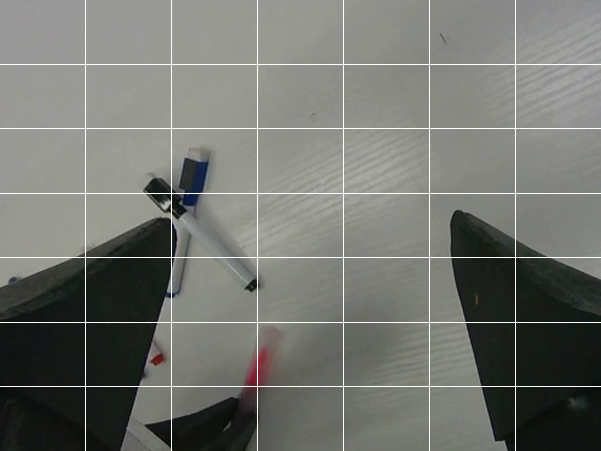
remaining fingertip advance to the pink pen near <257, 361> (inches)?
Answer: It's 1 in.
